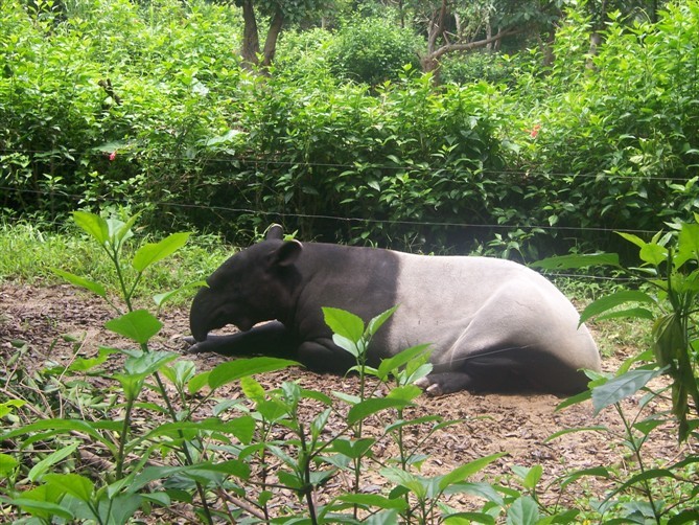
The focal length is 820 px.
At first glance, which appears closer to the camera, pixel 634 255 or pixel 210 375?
pixel 210 375

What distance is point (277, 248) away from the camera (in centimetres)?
484

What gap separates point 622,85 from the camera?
6643 mm

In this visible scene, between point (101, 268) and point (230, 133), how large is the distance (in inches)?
68.9

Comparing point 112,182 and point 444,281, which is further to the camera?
point 112,182

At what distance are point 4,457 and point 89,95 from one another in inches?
277

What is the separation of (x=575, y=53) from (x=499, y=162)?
8.71 ft

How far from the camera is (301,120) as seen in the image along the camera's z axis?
6.92m

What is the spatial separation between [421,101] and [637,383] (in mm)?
6052

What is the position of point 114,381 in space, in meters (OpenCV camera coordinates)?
(-1.01, 0.51, 3.51)

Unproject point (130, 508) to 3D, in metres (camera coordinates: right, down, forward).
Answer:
(-0.27, 0.31, 1.02)

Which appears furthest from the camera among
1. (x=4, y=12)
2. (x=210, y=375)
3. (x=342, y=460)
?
(x=4, y=12)

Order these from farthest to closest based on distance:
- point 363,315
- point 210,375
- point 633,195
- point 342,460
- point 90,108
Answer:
point 90,108 → point 633,195 → point 363,315 → point 342,460 → point 210,375

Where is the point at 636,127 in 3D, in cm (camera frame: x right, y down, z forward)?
(226, -106, 645)

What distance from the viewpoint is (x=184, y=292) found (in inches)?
228

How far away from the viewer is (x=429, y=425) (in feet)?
12.9

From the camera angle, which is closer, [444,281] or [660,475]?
[660,475]

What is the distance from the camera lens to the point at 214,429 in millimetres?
1013

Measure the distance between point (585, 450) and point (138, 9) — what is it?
1392cm

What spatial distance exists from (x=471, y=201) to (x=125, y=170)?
10.3 feet

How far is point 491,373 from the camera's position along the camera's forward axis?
4351mm

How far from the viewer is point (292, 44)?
17.8 meters

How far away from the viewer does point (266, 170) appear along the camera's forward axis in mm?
7047
